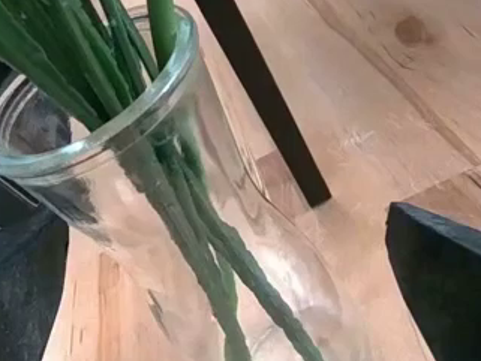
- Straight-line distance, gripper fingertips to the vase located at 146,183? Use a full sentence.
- The Euclidean distance from the gripper fingertips to the vase located at 146,183 is 2.4 cm.
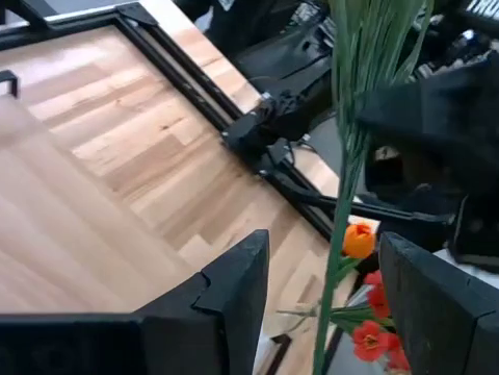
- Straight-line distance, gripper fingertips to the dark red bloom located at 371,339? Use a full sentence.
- The Euclidean distance from the gripper fingertips to the dark red bloom located at 371,339 is 25.7 cm.
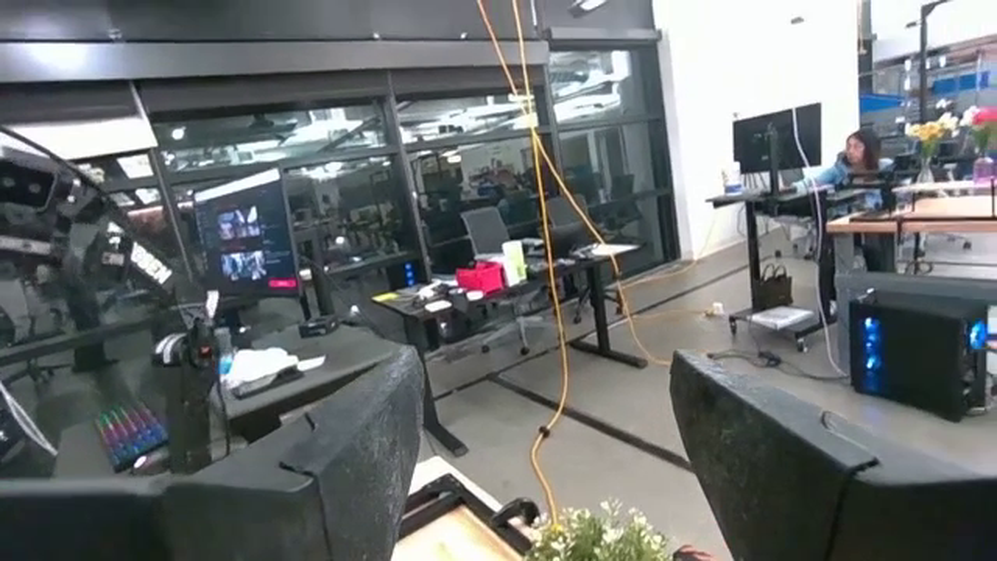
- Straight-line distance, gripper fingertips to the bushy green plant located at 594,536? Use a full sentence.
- The Euclidean distance from the gripper fingertips to the bushy green plant located at 594,536 is 41.7 cm.
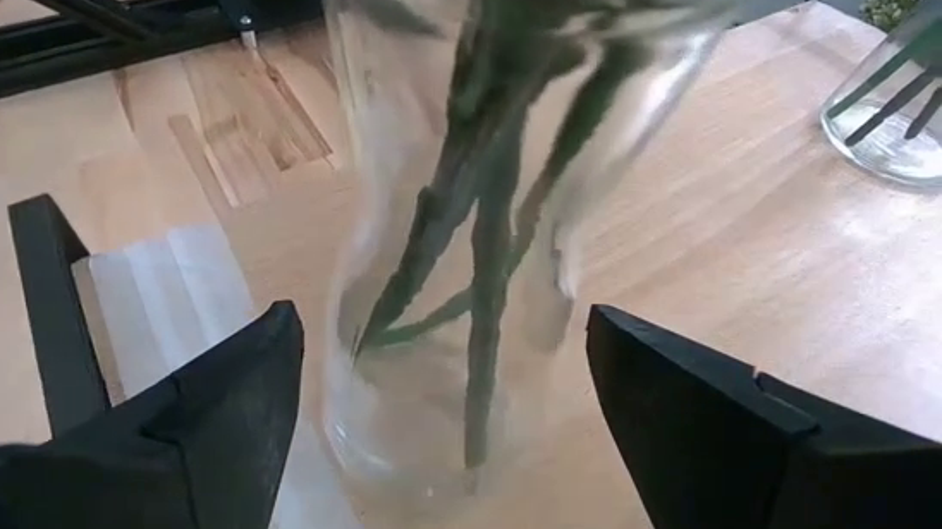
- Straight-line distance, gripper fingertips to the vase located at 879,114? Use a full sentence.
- The Euclidean distance from the gripper fingertips to the vase located at 879,114 is 23.7 cm.
